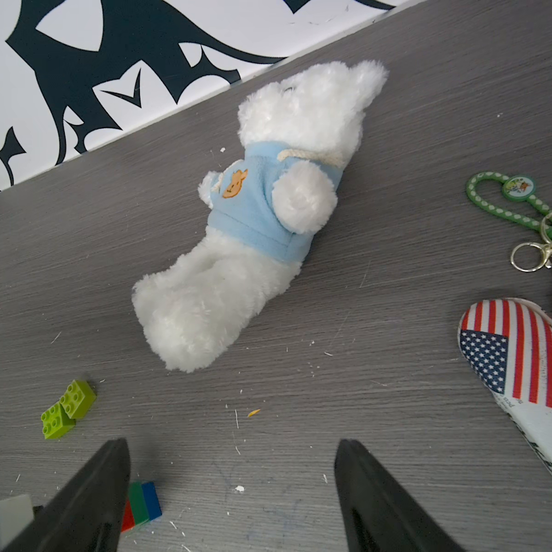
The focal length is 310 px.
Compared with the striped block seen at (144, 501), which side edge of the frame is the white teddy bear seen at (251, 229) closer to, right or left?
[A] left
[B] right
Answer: [B]
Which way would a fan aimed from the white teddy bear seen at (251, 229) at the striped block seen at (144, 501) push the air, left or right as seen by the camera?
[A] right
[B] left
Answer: [B]
